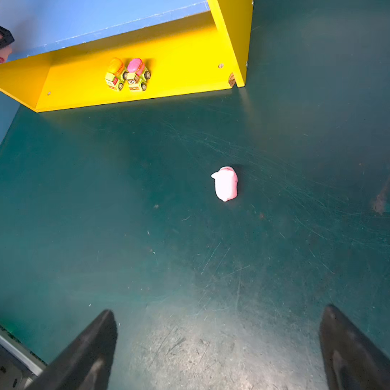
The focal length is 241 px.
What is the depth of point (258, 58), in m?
0.398
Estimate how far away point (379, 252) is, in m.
0.266
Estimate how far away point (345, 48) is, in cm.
35.0
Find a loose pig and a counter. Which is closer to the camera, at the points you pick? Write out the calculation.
Loose pig: pixel (226, 184), depth ≈ 32.4 cm
Counter: pixel (387, 246), depth ≈ 26.5 cm
Depths: 26.5 < 32.4
Closer: counter
